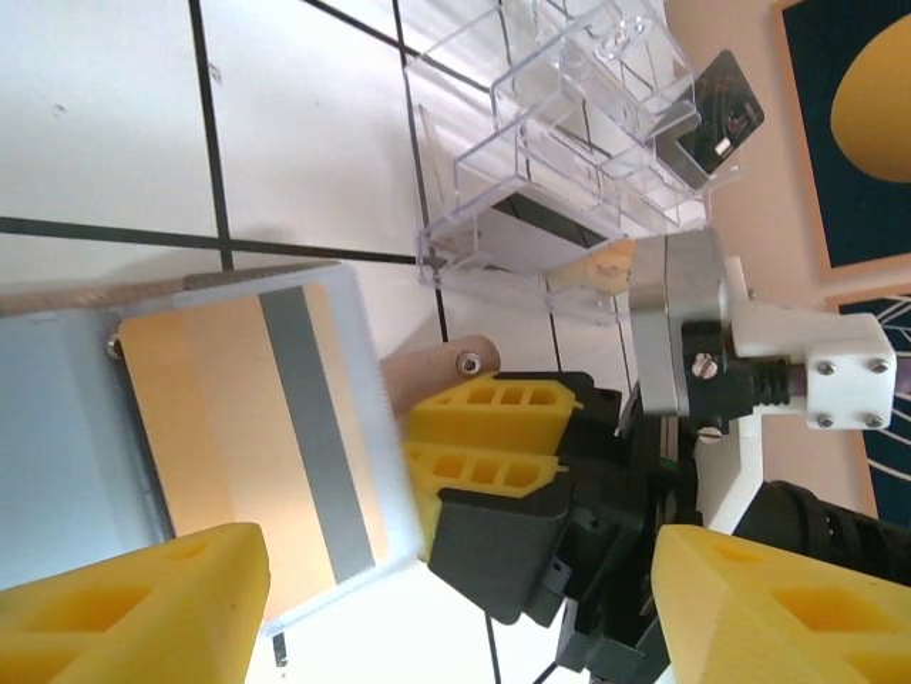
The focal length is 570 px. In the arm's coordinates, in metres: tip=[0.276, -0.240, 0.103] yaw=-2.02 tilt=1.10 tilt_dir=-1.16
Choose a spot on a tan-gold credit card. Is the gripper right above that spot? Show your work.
Tan-gold credit card: at (242, 442)
Where the gripper would land: (183, 533)
Offset right in the picture ≈ 0.003 m
Offset up in the picture ≈ 0.023 m
Picture right, in the arm's axes = (cos(yaw), sin(yaw)) = (cos(-2.02), sin(-2.02)) = (-0.434, -0.901)
Picture up, in the arm's axes = (-sin(yaw), cos(yaw)) = (0.901, -0.434)
Move = offset right × picture right + offset up × picture up = 0.003 × (-0.434, -0.901) + 0.023 × (0.901, -0.434) = (0.019, -0.013) m
Target = tip + move = (0.276, -0.240) + (0.019, -0.013) = (0.295, -0.253) m
Length of the move = √(0.019² + (-0.013)²) = 0.023 m
Lined up (within 0.02 m)? 0.023 ≥ 0.02, so no
